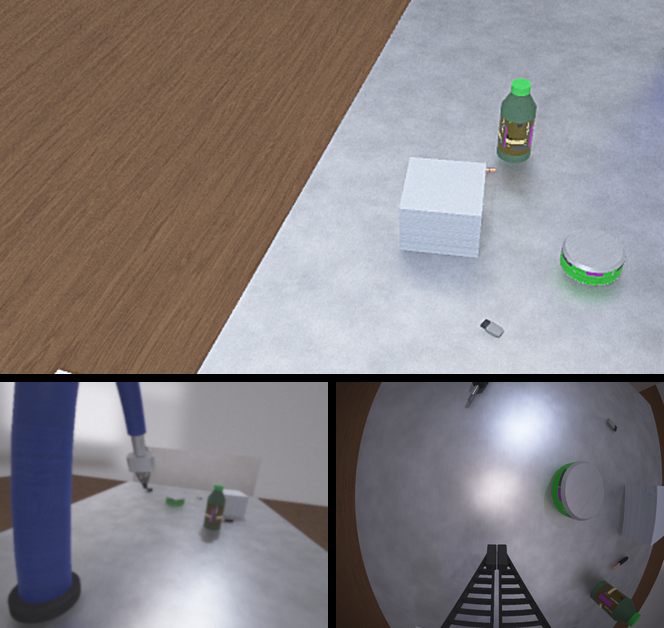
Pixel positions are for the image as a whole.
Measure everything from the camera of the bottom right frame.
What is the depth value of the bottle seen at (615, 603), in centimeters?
17.4 centimeters
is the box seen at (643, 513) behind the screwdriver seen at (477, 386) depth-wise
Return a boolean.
true
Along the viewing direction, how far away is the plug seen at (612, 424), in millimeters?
200 millimeters
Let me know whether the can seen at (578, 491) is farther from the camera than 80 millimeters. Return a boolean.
true
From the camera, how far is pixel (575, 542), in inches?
8.6 inches
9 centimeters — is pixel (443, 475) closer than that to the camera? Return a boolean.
false
